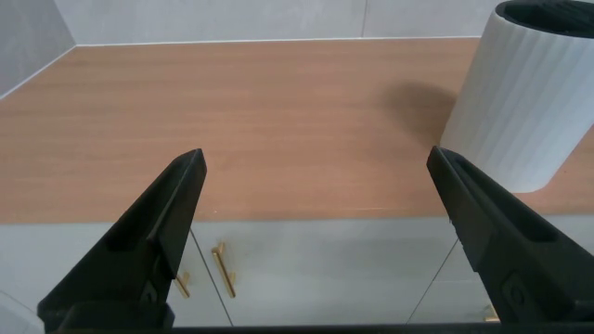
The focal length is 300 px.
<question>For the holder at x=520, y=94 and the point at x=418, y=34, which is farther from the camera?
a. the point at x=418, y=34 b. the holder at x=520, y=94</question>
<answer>a.</answer>
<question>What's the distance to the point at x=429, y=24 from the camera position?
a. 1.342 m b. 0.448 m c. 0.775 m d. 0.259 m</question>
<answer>c.</answer>
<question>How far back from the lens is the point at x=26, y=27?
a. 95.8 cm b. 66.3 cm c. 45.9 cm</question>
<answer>b.</answer>
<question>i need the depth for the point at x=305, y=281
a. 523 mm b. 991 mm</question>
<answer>a.</answer>
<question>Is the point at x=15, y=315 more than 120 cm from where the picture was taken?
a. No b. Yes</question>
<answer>a.</answer>
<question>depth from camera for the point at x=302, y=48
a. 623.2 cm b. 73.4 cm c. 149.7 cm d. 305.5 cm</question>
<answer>b.</answer>
